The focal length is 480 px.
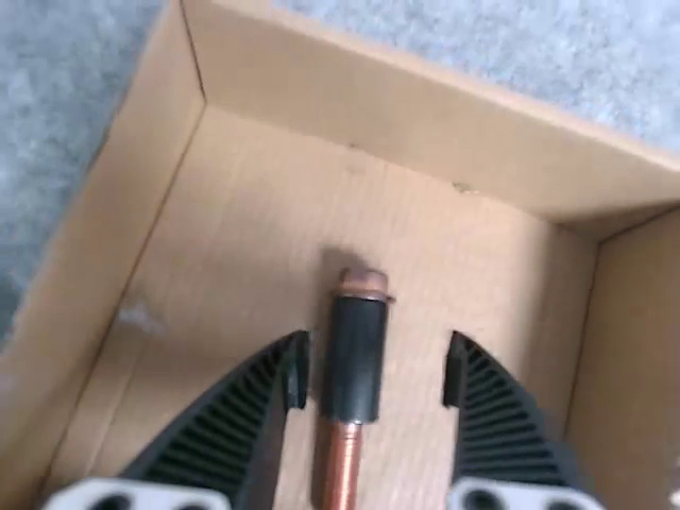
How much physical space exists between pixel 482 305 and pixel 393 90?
0.251ft

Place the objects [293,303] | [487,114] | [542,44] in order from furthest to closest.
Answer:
[542,44] > [293,303] > [487,114]

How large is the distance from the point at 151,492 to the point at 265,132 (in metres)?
0.121

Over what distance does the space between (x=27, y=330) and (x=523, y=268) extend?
0.143 m

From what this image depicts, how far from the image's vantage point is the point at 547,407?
0.516ft

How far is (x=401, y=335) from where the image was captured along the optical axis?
0.155 m

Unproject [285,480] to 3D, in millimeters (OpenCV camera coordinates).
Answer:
(-20, 67, 142)

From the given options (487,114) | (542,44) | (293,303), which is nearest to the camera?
(487,114)

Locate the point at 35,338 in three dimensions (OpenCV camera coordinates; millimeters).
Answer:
(-68, 18, 103)

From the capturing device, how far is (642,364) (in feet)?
0.432

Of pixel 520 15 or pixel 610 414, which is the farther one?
pixel 520 15

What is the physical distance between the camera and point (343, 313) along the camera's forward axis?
0.139m

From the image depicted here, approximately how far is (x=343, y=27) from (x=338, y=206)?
7.0cm

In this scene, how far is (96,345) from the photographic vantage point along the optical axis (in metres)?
0.137

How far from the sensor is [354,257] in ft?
0.521

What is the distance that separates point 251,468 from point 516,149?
109mm

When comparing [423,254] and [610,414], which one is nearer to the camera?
[610,414]

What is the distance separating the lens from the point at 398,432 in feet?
0.489

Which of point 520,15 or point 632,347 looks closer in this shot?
point 632,347

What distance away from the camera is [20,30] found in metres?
0.161

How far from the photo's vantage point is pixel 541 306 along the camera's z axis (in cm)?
16.4

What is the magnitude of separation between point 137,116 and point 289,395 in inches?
3.05

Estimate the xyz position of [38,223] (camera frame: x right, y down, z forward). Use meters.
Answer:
(-0.097, -0.010, 0.149)
